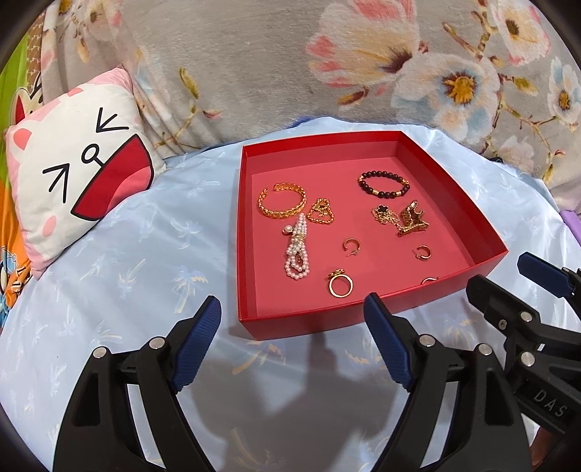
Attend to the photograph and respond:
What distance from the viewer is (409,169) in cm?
29.1

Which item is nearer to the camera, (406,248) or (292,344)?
(292,344)

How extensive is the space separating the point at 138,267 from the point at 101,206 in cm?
18.5

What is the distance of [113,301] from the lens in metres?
0.184

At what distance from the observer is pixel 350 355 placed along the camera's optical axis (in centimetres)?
14.6

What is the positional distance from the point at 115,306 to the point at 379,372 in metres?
0.262

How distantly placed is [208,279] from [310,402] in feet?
0.481

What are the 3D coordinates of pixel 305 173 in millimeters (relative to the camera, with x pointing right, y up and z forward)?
(21, 88, 307)

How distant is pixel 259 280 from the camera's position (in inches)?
7.87

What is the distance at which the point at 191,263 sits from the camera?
0.222 m

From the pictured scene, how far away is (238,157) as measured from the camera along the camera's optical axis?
14.12 inches

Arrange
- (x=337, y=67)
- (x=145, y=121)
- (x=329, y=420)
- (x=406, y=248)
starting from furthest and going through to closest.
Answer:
1. (x=145, y=121)
2. (x=337, y=67)
3. (x=406, y=248)
4. (x=329, y=420)

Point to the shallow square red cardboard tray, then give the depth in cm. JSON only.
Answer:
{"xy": [301, 321], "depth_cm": 13.7}

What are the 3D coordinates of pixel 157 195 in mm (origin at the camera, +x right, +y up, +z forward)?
(-199, 60, 287)

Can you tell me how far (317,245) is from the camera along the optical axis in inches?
8.73

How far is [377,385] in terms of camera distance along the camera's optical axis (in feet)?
0.413

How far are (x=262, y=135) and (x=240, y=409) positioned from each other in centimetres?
42.0

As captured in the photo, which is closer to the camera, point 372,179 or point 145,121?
point 372,179
